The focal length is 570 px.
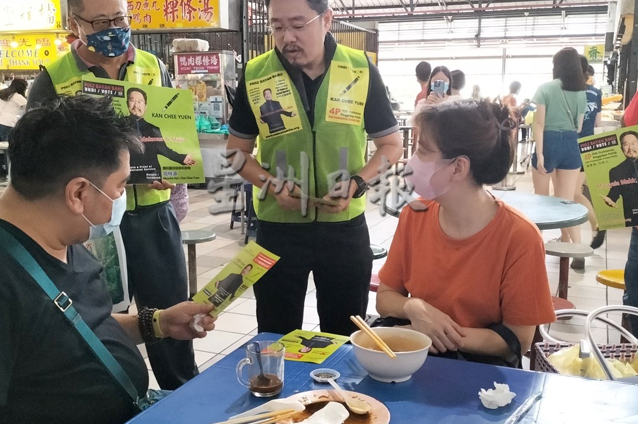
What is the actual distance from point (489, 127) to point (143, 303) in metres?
1.43

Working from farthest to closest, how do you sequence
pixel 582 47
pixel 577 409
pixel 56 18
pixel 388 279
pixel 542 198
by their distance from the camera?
pixel 582 47, pixel 56 18, pixel 542 198, pixel 388 279, pixel 577 409

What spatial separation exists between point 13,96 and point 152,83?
6914mm

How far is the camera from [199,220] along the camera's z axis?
6969 millimetres

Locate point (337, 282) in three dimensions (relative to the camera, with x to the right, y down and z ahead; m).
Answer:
(0.07, 0.25, 2.09)

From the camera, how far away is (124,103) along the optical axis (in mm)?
1986

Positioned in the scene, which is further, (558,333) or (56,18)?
(56,18)

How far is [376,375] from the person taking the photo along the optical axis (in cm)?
127

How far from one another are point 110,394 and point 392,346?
64 centimetres

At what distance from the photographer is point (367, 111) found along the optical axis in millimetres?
2142

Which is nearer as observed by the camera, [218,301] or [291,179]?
[218,301]

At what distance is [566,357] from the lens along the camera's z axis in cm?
186

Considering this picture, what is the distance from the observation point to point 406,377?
1.27 m

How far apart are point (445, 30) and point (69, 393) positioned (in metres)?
19.5

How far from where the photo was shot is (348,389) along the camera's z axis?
49.1 inches

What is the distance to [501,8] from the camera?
17.4 metres

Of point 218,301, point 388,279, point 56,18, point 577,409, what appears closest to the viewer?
point 577,409

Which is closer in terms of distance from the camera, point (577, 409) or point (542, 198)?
point (577, 409)

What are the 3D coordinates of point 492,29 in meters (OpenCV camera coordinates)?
(5.73, -6.03, 18.57)

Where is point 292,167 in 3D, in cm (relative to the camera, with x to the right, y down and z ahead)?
(-10, -16, 208)

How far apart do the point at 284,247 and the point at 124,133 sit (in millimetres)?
943

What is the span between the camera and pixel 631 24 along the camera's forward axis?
5.99m

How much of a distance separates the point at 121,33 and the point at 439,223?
131 cm
